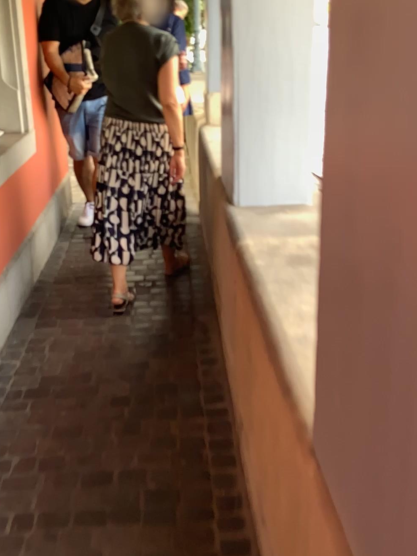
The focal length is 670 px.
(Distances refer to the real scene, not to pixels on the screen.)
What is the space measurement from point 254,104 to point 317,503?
174 cm

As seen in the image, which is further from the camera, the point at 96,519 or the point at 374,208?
the point at 96,519

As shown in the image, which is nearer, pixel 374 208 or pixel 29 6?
pixel 374 208

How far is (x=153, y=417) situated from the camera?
2543mm

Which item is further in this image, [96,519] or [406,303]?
[96,519]

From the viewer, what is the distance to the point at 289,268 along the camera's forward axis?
1945 mm

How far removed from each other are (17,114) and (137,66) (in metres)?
0.69

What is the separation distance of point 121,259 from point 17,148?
753 millimetres

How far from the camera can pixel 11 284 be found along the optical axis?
316cm

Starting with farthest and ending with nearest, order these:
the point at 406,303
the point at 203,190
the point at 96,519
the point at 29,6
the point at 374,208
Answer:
the point at 29,6
the point at 203,190
the point at 96,519
the point at 374,208
the point at 406,303

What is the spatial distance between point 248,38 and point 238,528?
1.71m

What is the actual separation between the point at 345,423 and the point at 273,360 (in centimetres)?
64

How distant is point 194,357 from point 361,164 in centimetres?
223

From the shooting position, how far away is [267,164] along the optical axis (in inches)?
99.0

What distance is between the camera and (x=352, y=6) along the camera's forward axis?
797mm

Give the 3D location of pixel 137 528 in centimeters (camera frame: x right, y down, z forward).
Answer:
(-21, 73, 200)

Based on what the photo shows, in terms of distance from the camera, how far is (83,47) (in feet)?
13.5

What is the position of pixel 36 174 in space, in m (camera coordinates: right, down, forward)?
(-1.01, -0.61, 3.88)

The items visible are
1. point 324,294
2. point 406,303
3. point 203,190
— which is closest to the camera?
point 406,303

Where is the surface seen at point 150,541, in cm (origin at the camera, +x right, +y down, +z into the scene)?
(-17, 75, 196)

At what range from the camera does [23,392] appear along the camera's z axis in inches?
106

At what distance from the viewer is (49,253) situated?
13.4 feet

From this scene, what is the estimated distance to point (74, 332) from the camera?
320 centimetres
